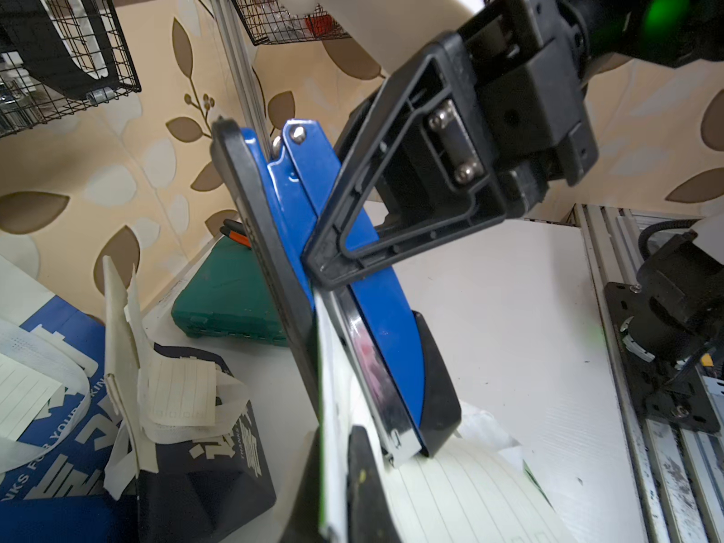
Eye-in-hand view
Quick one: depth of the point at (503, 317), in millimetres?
approximately 468 mm

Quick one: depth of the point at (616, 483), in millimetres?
approximately 325 mm

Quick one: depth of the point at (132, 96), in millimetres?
approximately 468 mm

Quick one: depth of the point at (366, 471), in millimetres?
approximately 74 mm

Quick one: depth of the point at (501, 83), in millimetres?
approximately 113 mm

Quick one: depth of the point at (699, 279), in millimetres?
approximately 329 mm

